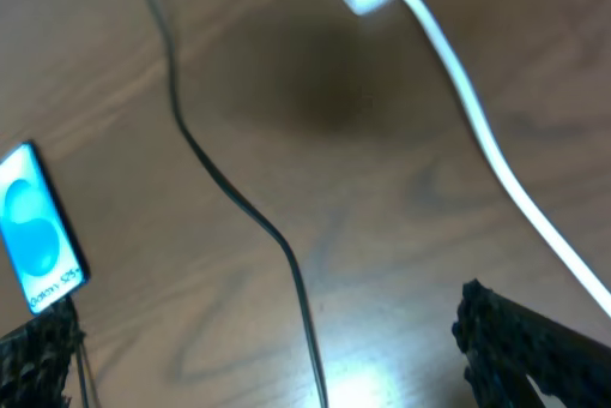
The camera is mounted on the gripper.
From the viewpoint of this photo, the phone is 375 millimeters away.
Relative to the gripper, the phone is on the left.
